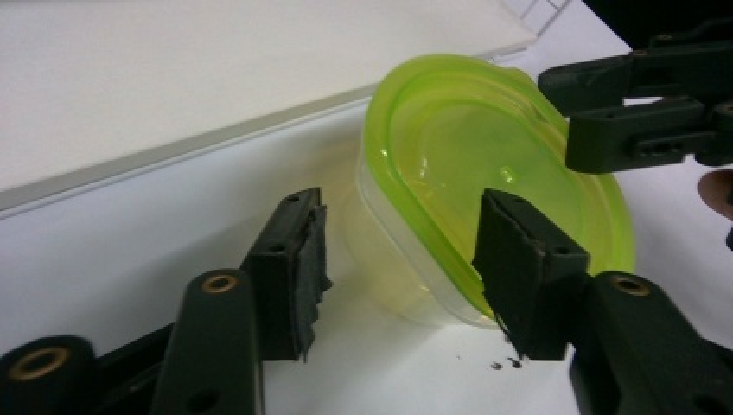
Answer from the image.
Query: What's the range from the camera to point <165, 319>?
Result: 121 mm
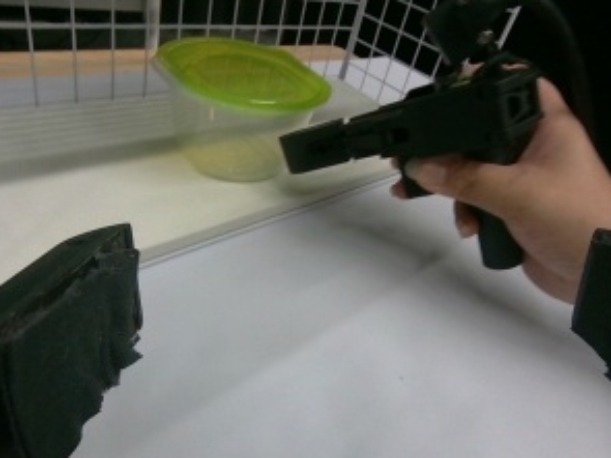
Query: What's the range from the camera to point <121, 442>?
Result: 171 mm
